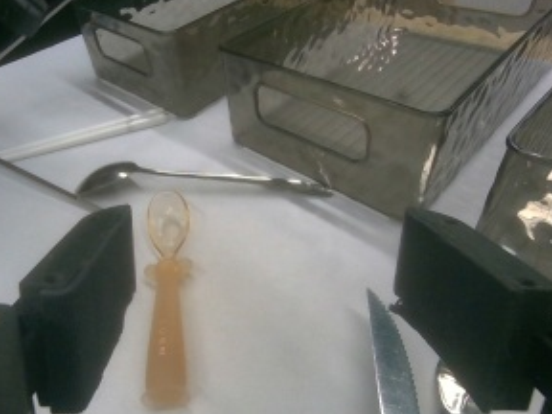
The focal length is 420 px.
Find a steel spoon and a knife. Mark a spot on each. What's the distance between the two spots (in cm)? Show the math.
Steel spoon: at (114, 173), depth ≈ 31.1 cm
Knife: at (393, 368), depth ≈ 17.2 cm
Offset across the image ≈ 17.9 cm
Depth offset = 31.1 - 17.2 = 13.9 cm
Straight-line distance = √(offset across the image² + depth offset²) = √(17.9² + 13.9²) = 22.7 cm
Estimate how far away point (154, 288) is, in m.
0.234
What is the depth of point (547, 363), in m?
0.066
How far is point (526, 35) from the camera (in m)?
0.242
